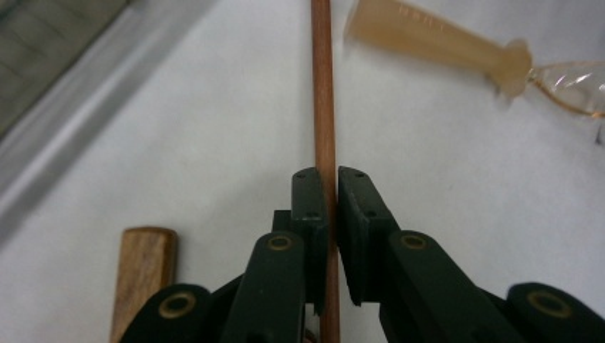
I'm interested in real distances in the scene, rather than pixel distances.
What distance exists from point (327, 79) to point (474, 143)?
0.236 feet

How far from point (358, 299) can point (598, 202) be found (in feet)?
0.42

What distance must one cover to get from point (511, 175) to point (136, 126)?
152 millimetres

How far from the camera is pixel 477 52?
13.0cm

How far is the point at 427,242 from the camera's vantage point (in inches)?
2.69

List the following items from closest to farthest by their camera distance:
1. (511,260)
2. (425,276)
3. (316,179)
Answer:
(425,276)
(316,179)
(511,260)

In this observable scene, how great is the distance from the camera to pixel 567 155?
0.14 m

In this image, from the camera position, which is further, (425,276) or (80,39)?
(80,39)

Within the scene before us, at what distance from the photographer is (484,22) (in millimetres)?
143

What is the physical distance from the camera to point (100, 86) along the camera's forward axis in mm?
116

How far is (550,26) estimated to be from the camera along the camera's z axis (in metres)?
0.15

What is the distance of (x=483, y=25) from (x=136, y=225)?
0.17m

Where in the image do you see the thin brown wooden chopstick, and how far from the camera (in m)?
[323,86], 0.104 m

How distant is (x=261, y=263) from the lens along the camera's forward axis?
6.2 cm

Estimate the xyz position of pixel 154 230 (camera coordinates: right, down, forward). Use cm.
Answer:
(-4.8, 1.9, 9.9)

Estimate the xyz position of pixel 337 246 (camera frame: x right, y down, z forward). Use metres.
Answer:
(0.010, 0.022, 0.093)

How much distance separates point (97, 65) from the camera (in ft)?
0.38

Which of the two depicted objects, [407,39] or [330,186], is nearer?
[330,186]

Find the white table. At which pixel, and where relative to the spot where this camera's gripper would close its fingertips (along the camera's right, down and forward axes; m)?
(214, 129), offset (-0.043, -0.024, 0.005)
